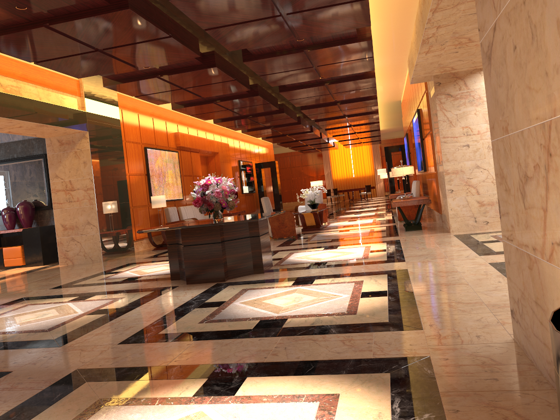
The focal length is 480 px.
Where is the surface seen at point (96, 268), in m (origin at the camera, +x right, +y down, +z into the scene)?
(-3.41, 1.45, 9.01)

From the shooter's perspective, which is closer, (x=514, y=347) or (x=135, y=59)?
(x=514, y=347)

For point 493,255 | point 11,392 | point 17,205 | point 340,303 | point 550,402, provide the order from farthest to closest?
1. point 17,205
2. point 493,255
3. point 340,303
4. point 11,392
5. point 550,402

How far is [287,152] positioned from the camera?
3401cm

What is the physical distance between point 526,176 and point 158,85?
789cm

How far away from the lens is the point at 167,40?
21.9ft

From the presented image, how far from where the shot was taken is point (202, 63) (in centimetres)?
832

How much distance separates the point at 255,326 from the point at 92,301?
276 cm

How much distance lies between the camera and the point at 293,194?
33985mm

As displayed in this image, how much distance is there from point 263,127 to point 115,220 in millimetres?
7605

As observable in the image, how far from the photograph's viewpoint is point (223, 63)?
873 centimetres

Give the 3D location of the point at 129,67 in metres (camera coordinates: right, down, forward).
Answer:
(-2.41, -1.96, 7.74)

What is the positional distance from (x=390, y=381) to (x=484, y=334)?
2.96 feet

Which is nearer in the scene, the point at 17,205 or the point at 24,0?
the point at 24,0

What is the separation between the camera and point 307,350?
3.11 metres

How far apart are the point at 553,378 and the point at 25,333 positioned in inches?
168

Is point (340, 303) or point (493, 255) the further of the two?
point (493, 255)

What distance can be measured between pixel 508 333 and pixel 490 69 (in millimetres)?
1614

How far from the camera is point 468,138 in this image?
27.1 feet

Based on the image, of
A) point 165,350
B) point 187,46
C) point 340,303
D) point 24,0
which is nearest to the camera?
point 165,350

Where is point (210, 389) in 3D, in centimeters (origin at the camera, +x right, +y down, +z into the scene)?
(-38, 109, 265)

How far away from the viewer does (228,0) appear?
556 centimetres

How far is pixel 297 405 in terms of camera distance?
233cm
